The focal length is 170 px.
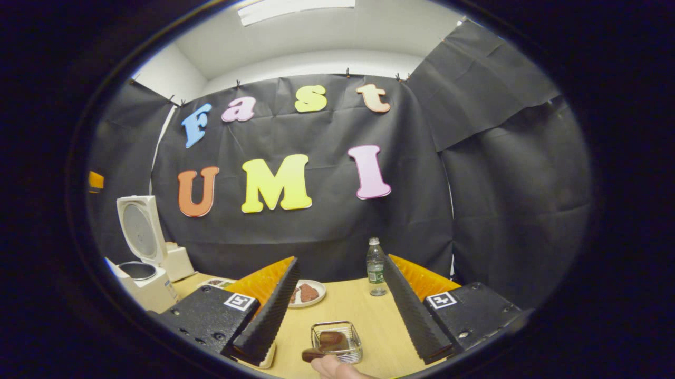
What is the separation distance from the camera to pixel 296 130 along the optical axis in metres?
0.88

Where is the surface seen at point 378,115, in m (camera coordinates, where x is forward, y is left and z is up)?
(0.920, -0.252, 0.538)

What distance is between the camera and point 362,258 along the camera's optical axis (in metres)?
0.78

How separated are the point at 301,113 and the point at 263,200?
24.13 inches

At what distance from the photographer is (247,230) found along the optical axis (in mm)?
738

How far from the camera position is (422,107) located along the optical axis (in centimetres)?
89.7

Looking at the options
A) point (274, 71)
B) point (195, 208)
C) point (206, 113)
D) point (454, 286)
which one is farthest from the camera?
point (274, 71)

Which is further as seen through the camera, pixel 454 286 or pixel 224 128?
pixel 224 128

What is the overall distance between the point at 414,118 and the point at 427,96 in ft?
0.74

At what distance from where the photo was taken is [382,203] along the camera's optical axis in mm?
826

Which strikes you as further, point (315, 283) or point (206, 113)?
point (206, 113)

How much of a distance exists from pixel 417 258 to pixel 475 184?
0.53 meters

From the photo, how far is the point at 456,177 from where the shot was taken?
2.404 feet

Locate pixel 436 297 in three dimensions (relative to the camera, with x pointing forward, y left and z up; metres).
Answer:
(0.066, -0.057, -0.068)

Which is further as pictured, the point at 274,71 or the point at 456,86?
the point at 274,71

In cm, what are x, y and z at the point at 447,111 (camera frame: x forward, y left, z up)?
(69.6, -61.6, 51.2)

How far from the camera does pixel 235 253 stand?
0.70 m

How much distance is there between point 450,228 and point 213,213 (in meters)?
1.28

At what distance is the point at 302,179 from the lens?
2.731 ft

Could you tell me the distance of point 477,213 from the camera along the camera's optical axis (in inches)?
23.73

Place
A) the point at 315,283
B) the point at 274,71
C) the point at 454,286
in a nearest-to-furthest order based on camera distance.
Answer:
the point at 454,286 → the point at 315,283 → the point at 274,71

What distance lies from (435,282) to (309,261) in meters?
0.76

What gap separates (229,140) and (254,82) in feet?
1.88
